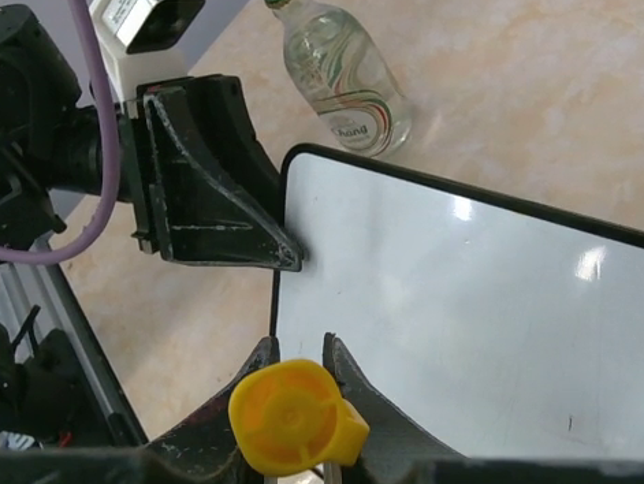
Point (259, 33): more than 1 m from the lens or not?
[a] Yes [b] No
[b]
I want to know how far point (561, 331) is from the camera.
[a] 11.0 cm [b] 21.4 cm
[b]
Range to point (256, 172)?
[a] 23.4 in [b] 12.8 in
[b]
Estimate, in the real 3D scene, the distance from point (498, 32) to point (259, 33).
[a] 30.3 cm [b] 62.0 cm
[a]
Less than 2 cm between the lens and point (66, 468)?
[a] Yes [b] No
[b]
